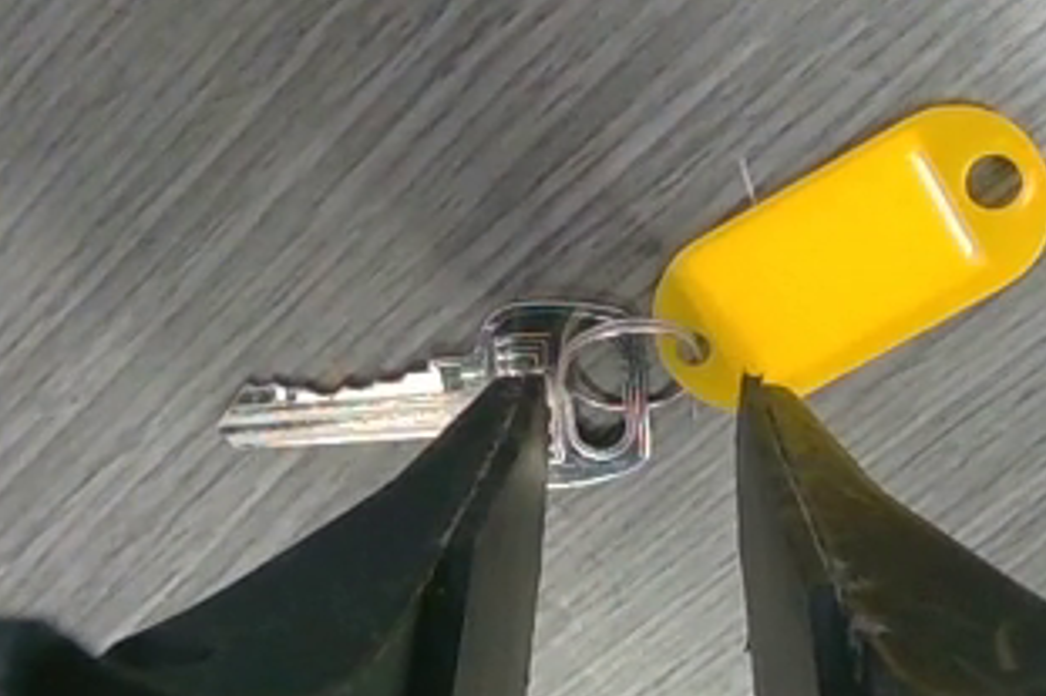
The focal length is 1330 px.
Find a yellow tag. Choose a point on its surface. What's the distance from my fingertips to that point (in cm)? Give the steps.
Where the fingertips would meet: pixel (638, 412), depth ~ 14.9 cm
Yellow tag: pixel (933, 213), depth ~ 15.1 cm
Forward = object depth - fingertip depth = 15.1 - 14.9 = 0.2 cm
Right of the fingertips ~ 3.4 cm
Down from the fingertips ~ -2.2 cm
Distance = sqrt(forward**2 + right**2 + down**2) = sqrt(0.2**2 + 3.4**2 + (-2.2)**2) = 4.1 cm
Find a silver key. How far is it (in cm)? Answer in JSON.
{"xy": [412, 405], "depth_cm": 16.2}
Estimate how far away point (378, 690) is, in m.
0.064
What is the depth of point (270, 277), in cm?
15.6
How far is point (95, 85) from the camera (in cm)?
14.7
